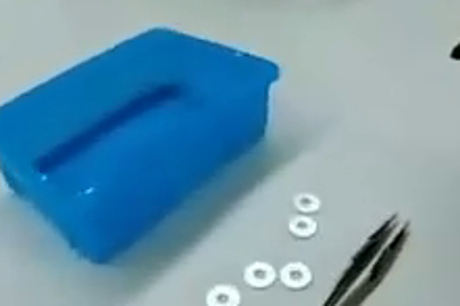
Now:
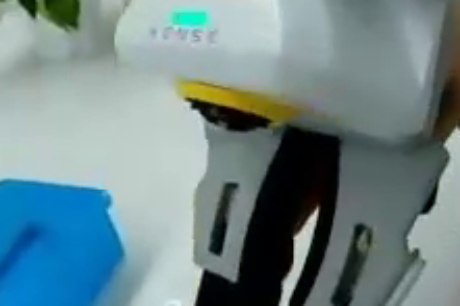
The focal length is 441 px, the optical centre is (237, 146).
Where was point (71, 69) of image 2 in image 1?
out of view
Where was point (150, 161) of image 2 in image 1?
[310, 70]
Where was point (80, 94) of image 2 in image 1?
out of view
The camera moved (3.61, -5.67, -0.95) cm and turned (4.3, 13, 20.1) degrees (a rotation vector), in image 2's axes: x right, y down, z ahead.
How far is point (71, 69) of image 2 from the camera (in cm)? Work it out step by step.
Match in image 1: out of view, so can't triangulate
Depth by eye ≈ 62.7 cm
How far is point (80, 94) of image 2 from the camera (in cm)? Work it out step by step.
Match in image 1: out of view, so can't triangulate
Depth by eye ≈ 55.3 cm
